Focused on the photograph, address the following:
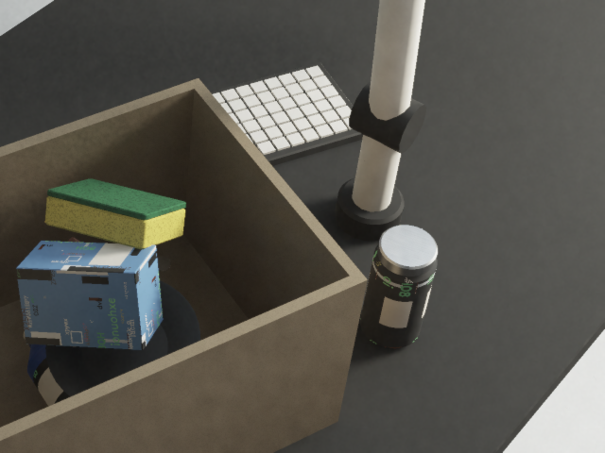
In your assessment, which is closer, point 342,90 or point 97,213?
point 97,213

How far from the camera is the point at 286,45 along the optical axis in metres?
1.94

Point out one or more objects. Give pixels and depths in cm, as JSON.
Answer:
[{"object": "box", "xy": [90, 294], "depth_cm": 139.0}]

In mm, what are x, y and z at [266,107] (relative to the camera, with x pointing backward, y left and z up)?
(-1836, 43, 141)

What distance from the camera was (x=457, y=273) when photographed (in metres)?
1.71

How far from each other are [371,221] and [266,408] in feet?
1.06

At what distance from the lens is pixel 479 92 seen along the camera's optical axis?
1.92 meters

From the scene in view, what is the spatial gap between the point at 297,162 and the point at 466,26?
13.65 inches

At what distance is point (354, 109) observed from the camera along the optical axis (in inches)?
63.79

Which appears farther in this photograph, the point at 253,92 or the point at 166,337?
the point at 253,92

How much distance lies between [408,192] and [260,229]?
1.013 ft

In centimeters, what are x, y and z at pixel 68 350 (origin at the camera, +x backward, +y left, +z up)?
(-146.6, 22.0, -11.7)

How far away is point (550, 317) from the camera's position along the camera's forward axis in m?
1.68

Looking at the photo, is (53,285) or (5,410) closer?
(53,285)

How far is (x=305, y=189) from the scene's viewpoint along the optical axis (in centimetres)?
177.5

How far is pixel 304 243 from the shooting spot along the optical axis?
145.6cm

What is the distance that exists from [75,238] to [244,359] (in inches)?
11.18

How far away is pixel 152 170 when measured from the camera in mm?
1597
